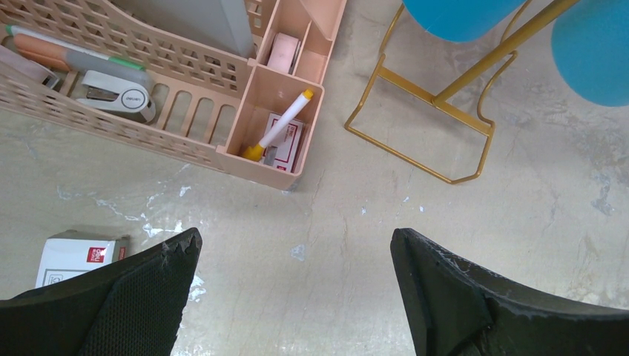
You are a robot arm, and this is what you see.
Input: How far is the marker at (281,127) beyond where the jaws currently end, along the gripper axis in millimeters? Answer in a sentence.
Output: Measured along the approach axis, the fingertips are short of the marker at (281,127) by 156 millimetres.
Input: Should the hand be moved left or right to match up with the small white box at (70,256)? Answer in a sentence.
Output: With the gripper as reference, the small white box at (70,256) sits to the left.
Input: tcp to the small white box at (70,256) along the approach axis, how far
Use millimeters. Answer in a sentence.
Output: In the pointing direction, the distance still to close between the jaws and the small white box at (70,256) is 49 millimetres.
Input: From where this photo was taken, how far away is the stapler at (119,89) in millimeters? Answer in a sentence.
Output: The range from the camera to the stapler at (119,89) is 296 millimetres.
